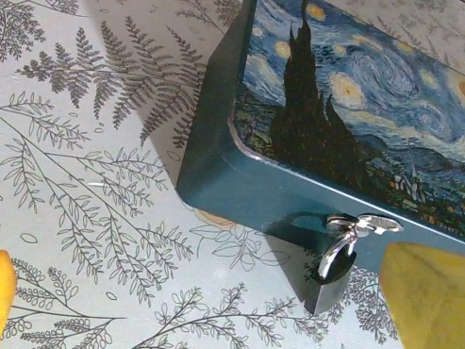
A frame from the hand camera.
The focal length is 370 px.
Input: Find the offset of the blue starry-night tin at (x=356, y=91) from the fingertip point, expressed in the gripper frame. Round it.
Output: right 9 cm, up 1 cm and forward 11 cm
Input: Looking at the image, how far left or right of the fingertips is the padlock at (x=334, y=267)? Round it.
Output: right 7 cm
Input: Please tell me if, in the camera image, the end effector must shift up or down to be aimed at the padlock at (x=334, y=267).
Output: down
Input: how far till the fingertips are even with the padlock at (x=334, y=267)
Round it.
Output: 7 cm
